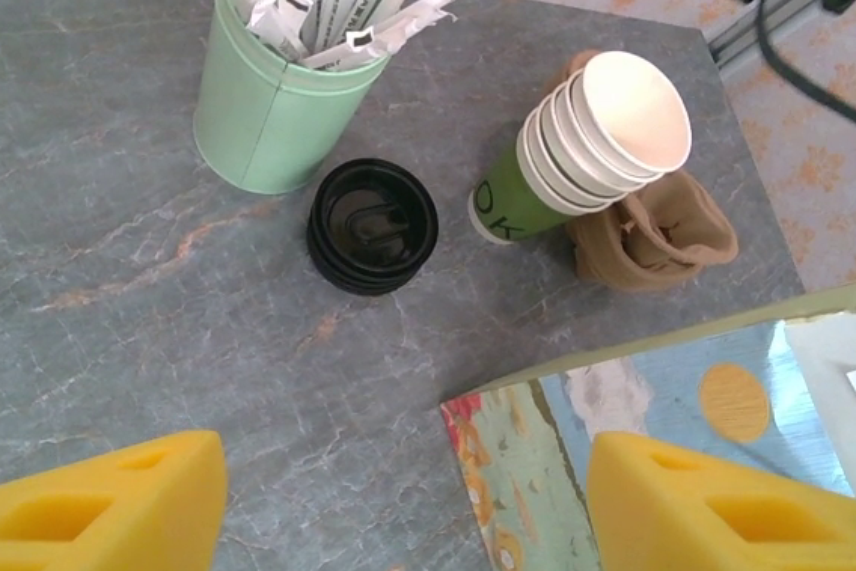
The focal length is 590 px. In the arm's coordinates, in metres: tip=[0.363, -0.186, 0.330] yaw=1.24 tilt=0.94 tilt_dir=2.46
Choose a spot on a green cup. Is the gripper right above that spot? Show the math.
Green cup: pixel (270, 116)
Spot straight below the gripper: (189, 488)
Gap right in the picture ~ 0.009 m
Gap up in the picture ~ 0.205 m
Picture right, in the arm's axes = (cos(yaw), sin(yaw)) = (cos(1.24), sin(1.24)) = (0.325, 0.946)
Picture up, in the arm's axes = (-sin(yaw), cos(yaw)) = (-0.946, 0.325)
Move = gap right * picture right + gap up * picture up = 0.009 * (0.325, 0.946) + 0.205 * (-0.946, 0.325) = (-0.191, 0.075) m
Target = tip + move = (0.363, -0.186) + (-0.191, 0.075) = (0.172, -0.111) m
Length of the move = sqrt((-0.191)**2 + 0.075**2) = 0.205 m
Lined up (within 0.02 m)? 0.205 >= 0.02, so no
